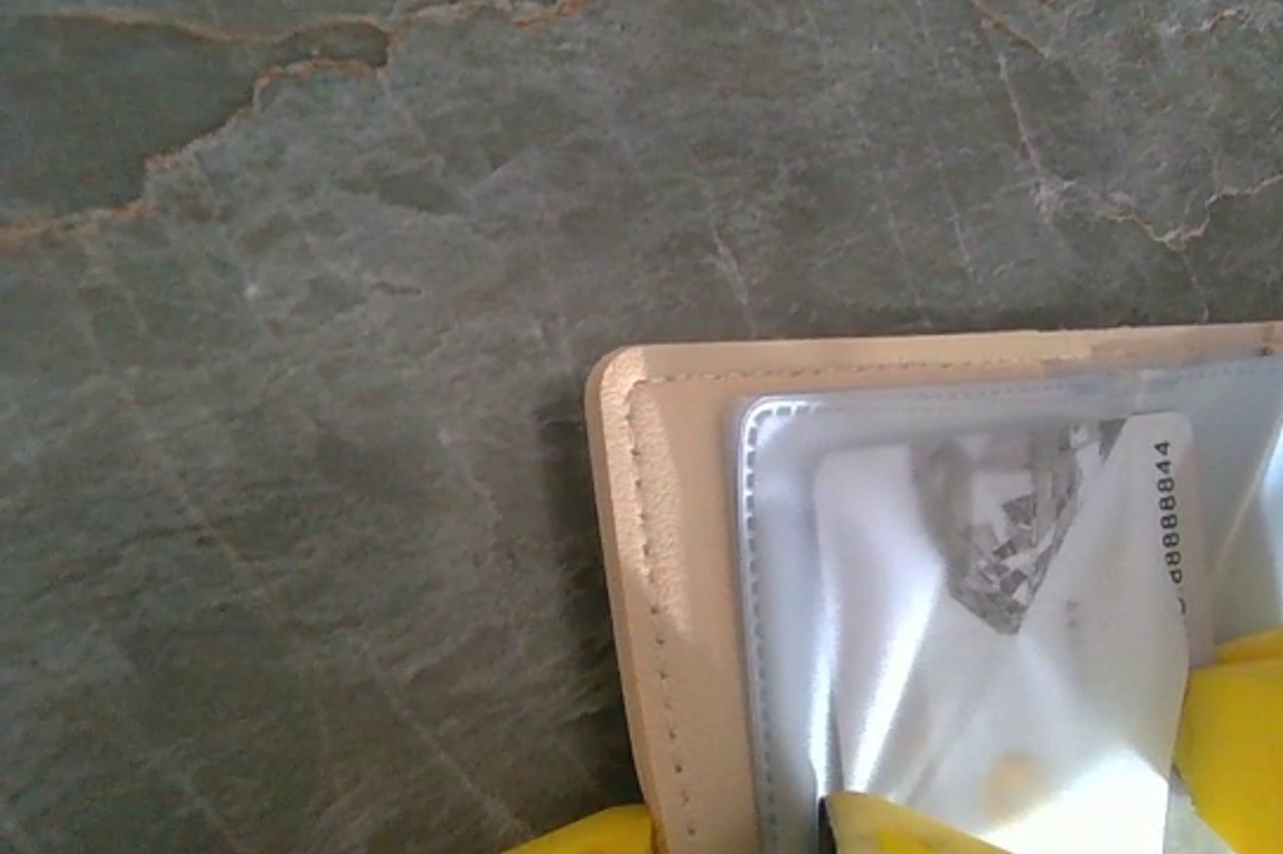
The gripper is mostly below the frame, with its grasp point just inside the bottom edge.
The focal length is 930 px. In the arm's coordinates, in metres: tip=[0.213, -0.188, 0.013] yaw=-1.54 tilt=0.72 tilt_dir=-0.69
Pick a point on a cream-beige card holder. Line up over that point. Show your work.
Cream-beige card holder: pixel (649, 600)
Where the gripper would land: (755, 850)
Offset right in the image ≈ -0.012 m
Offset up in the image ≈ 0.025 m
Image right, in the arm's axes = (cos(yaw), sin(yaw)) = (cos(-1.54), sin(-1.54)) = (0.031, -1.000)
Image up, in the arm's axes = (-sin(yaw), cos(yaw)) = (1.000, 0.031)
Move = offset right · image right + offset up · image up = -0.012 · (0.031, -1.000) + 0.025 · (1.000, 0.031) = (0.025, 0.013) m
Goal = tip + move = (0.213, -0.188) + (0.025, 0.013) = (0.238, -0.175) m
Length of the move = √(0.025² + 0.013²) = 0.028 m
Lined up before moving (within 0.02 m)? 0.028 ≥ 0.02, so no
